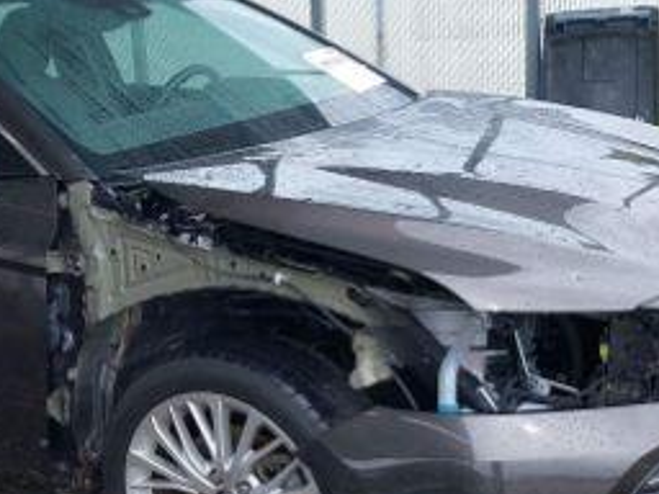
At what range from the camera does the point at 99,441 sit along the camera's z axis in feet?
11.0

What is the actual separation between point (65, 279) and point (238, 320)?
48 cm

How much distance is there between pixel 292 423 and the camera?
2936mm

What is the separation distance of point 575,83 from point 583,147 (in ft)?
12.0

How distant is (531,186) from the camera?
10.7 feet

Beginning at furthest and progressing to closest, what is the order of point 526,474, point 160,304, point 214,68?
1. point 214,68
2. point 160,304
3. point 526,474

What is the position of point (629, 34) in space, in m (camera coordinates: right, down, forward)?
(1.48, -1.05, 7.15)

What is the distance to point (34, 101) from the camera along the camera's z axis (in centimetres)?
350

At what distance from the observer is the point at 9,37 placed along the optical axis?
3.76m

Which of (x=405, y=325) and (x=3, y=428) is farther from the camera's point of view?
(x=3, y=428)

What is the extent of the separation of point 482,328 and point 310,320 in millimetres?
385

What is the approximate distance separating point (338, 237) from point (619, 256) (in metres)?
0.58

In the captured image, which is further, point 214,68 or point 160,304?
point 214,68

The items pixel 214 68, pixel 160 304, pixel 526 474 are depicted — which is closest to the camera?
pixel 526 474

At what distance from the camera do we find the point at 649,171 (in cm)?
358

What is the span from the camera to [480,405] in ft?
9.35

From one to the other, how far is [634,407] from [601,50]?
464cm

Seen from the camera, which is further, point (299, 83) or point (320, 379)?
point (299, 83)

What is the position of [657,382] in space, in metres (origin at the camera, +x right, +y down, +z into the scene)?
(0.67, 0.28, 2.92)

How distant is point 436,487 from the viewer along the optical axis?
2.77 meters

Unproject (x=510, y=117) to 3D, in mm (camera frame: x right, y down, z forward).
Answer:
(519, -374, 4099)

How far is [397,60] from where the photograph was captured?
1303 cm

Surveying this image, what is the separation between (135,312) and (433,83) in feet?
32.5
